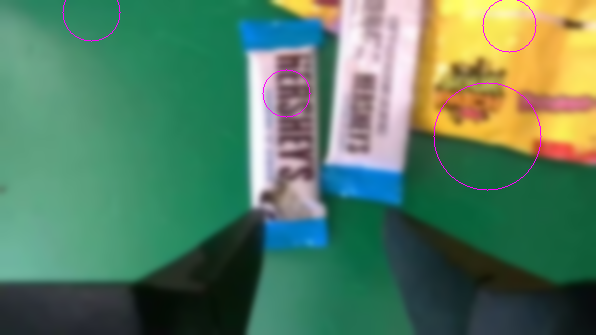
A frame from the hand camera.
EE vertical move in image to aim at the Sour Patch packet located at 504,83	Up
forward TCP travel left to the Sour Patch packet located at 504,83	2.2 centimeters
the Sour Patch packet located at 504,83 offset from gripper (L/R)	Right: 6.8 centimeters
